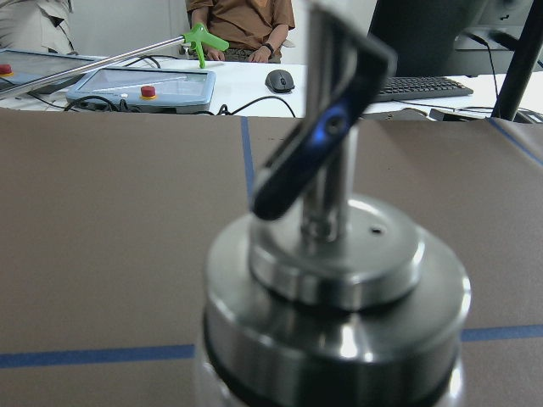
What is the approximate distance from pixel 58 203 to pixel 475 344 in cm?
37.6

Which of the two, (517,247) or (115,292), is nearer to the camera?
(115,292)

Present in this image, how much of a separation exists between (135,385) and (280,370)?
15.2 centimetres

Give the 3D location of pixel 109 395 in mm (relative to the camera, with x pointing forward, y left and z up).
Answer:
(227, 95, -112)

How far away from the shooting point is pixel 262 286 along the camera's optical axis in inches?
5.29

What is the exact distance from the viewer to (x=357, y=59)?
11.2cm

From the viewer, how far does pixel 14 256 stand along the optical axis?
12.33 inches

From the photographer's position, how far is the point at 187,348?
10.10 inches

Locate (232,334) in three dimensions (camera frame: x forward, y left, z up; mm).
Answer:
(128, 13, -43)

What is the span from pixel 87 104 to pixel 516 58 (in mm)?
817

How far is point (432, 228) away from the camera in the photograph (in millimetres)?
389

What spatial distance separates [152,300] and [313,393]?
0.196m

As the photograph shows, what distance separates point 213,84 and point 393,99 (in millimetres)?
458

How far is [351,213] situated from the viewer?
149 mm

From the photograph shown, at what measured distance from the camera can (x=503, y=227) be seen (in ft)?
1.314

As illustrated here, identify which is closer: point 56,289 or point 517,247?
point 56,289

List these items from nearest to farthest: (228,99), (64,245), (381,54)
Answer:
(381,54), (64,245), (228,99)

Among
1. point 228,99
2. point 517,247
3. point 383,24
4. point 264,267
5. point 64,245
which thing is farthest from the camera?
point 228,99

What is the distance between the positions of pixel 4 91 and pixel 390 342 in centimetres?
91.2

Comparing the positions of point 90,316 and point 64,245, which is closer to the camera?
point 90,316

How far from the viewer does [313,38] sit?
0.376 ft

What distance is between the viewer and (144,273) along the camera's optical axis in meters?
0.309

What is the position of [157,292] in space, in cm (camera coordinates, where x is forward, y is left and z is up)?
(29.4, 8.6, -6.8)
